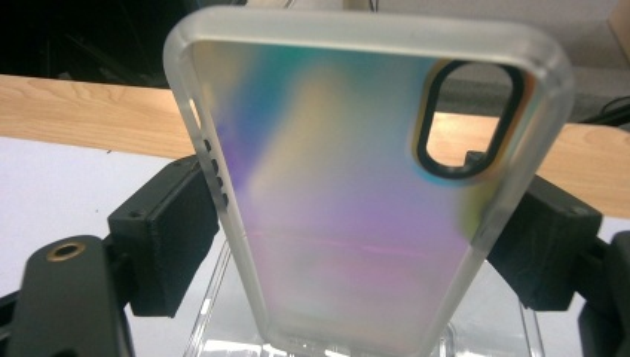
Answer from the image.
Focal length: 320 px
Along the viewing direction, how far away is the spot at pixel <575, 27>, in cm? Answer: It's 116.2cm away.
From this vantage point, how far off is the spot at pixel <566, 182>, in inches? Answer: 9.2in.
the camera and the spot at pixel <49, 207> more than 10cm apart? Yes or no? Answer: yes
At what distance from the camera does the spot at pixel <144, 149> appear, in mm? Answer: The camera is 283mm from the spot at pixel <144, 149>.
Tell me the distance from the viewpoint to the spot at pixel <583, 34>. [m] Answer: Roughly 1.171m from the viewpoint.
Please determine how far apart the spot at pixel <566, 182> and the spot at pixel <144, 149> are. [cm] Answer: approx 33.7cm
